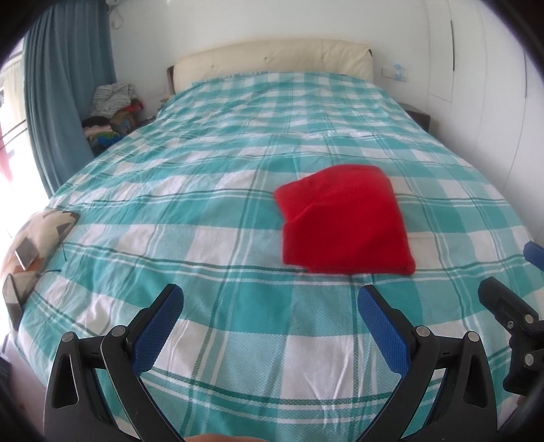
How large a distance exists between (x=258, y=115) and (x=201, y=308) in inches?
37.18

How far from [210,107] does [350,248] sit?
1.263 meters

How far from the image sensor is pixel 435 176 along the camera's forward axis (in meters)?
0.395

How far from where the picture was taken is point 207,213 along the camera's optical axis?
1.222 feet

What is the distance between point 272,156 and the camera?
0.518 metres

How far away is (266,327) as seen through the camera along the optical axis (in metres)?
0.225

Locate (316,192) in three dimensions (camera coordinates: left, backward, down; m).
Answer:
(-0.083, -0.363, -0.058)

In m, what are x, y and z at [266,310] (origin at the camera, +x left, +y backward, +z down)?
(0.003, -0.242, 0.103)

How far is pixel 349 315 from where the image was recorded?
0.223m

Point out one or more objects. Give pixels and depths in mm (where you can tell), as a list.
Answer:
- folded red cloth (343, 221): 297 mm
- patterned cushion (37, 235)

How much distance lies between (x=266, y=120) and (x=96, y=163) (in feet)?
2.873

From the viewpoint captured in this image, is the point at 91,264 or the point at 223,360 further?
the point at 91,264

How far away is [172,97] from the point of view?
1.321m

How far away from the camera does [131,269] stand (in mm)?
296

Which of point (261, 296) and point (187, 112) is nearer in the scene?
point (261, 296)

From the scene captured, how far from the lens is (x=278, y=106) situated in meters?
1.011

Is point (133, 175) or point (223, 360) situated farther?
point (133, 175)

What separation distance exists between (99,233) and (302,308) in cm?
46.4
